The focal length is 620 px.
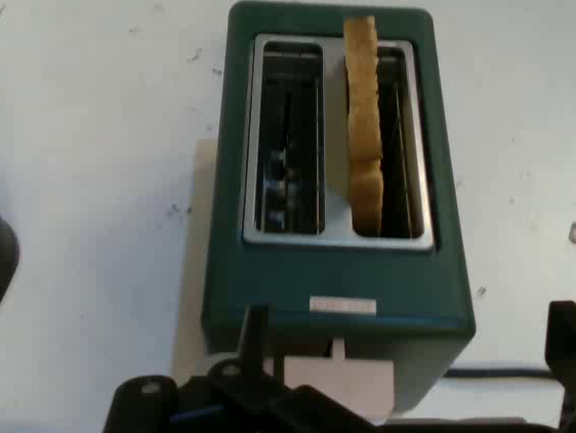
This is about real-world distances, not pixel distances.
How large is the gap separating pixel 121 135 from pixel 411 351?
320mm

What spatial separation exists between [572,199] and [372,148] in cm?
29.6

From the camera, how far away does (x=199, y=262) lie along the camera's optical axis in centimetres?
45.7

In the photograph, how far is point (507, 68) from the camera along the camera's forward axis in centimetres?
57.1

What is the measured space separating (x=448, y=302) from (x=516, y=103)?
0.331 meters

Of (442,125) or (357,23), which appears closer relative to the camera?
(357,23)

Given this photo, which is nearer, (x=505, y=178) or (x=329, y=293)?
(x=329, y=293)

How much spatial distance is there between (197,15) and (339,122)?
0.311 metres

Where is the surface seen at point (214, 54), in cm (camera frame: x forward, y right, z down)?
(55.9, -6.6, -14.6)

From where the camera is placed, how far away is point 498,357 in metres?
0.434

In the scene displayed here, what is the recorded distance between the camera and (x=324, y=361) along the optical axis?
0.925 feet

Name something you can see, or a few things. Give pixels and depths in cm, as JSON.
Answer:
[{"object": "beige lever", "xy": [334, 382], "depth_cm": 27.8}]

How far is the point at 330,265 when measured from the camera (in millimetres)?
285

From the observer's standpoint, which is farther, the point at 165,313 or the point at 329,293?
the point at 165,313

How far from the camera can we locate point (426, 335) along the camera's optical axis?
27.6 cm

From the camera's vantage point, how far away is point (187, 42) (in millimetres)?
565

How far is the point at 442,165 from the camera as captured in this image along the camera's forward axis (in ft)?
1.040

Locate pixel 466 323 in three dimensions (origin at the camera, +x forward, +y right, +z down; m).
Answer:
(0.278, 0.080, 0.048)
